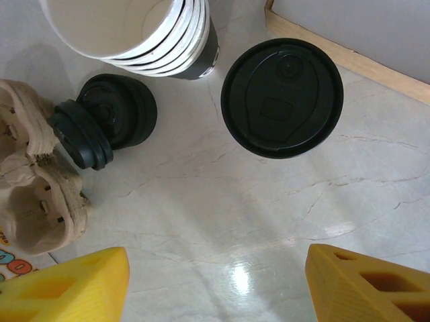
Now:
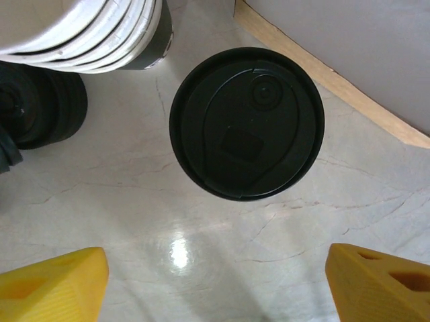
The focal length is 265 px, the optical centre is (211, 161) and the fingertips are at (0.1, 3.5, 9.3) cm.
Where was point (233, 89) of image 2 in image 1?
[265, 69]
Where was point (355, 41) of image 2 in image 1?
[374, 26]
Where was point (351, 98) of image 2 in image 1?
[378, 75]
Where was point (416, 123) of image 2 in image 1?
out of view
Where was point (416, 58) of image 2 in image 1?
out of view
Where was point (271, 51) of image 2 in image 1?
[291, 39]
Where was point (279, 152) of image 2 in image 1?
[305, 112]
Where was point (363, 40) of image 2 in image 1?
[382, 24]
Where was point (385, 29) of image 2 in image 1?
[401, 11]
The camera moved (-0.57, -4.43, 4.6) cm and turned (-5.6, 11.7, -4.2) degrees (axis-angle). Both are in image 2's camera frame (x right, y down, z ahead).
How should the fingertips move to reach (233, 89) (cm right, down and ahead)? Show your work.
Same point in image 1: (265, 69)
Lens distortion: small
With the camera's turn undone = (265, 69) rotated by (5.6, -11.7, 4.2) degrees = (219, 44)
Shift in y = 44 - 89 = -45 px
Pixels from centre = 44 - 161 = -117 px
Depth = (focal length * move down - pixels from centre * move ahead) / shift = (265 * (-4.43) - (-117) * 4.6) / (-45) = (-1173.95 - (-538.2)) / (-45) = -635.75 / (-45) = 14.1 cm
Right of the camera = (x - centre x) * depth / focal length = (233 - 211) * 14.1 / 265 = 1.2 cm
Down from the camera = (y - centre y) * depth / focal length = (89 - 161) * 14.1 / 265 = -3.8 cm
Offset = (right, down, depth) - fingertips = (1.2, -3.8, 14.1) - (0.1, 3.5, 9.3) = (1.1, -7.3, 4.8) cm
Between the fingers? no
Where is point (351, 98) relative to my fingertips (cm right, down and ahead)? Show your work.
Same point in image 1: (378, 75)
Lens distortion: small
With the camera's turn undone = (378, 75) rotated by (5.6, -11.7, 4.2) degrees = (320, 66)
Shift in y = 66 - 98 = -32 px
Pixels from centre = 66 - 161 = -95 px
Depth = (focal length * move down - pixels from centre * move ahead) / shift = (265 * (-4.43) - (-95) * 4.6) / (-32) = (-1173.95 - (-437)) / (-32) = -736.95 / (-32) = 23.0 cm
Right of the camera = (x - centre x) * depth / focal length = (351 - 211) * 23.0 / 265 = 12.2 cm
Down from the camera = (y - centre y) * depth / focal length = (98 - 161) * 23.0 / 265 = -5.5 cm
Offset = (right, down, depth) - fingertips = (12.2, -5.5, 23.0) - (0.1, 3.5, 9.3) = (12.1, -9.0, 13.7) cm
Between the fingers? no
